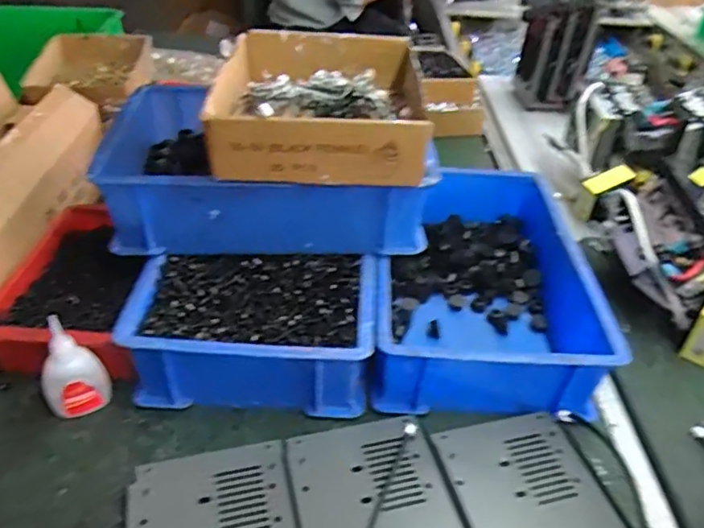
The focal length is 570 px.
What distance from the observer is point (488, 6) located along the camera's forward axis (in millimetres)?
1745

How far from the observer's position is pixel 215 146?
0.440 m

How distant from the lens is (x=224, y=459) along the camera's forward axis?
43.9 centimetres

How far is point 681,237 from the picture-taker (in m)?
0.543

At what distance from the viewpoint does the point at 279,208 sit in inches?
19.23

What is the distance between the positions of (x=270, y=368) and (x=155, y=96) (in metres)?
0.354

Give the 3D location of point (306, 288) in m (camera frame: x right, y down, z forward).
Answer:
(-0.041, 0.023, 0.519)

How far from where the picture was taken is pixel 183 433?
46.8 cm

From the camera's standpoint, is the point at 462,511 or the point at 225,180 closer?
the point at 462,511

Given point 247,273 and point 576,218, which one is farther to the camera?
point 576,218

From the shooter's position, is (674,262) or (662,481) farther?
(674,262)

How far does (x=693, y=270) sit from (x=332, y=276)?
13.25 inches

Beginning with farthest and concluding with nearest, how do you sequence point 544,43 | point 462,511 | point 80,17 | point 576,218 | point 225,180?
1. point 80,17
2. point 544,43
3. point 576,218
4. point 225,180
5. point 462,511

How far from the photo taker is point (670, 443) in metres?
0.488

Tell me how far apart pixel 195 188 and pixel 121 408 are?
0.197 meters

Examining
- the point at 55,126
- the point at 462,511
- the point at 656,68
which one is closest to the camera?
the point at 462,511

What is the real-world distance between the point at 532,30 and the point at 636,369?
735mm

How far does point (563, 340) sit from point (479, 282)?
0.115 meters

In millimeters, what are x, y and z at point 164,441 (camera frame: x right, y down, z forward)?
(-153, 145, 461)

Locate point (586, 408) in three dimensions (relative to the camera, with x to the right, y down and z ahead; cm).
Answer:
(20.5, 12.6, 49.3)

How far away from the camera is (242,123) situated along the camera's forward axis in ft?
1.398

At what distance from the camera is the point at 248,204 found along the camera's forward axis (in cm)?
48.2

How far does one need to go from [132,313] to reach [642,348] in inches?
19.41
